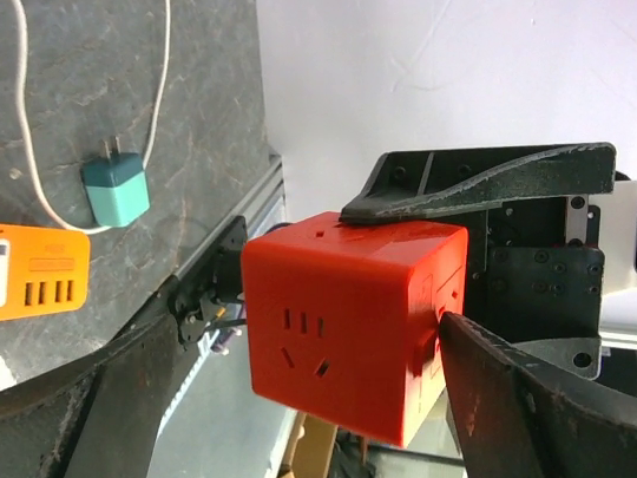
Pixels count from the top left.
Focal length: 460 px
- How do pixel 405,353 and pixel 484,178 compare, which is closer to the camera?
- Pixel 405,353.
- Find the distance between pixel 324,294 and the camera.
- Roughly 13.7 cm.
- If I'm looking through this camera, how far away is pixel 632,58?
- Roughly 61.7 cm.
- How far from the camera would you say pixel 170,86 is?
- Roughly 43.2 cm.
- Determine the additional camera distance of pixel 546,126 over pixel 477,272.
- Roughly 44.5 cm.
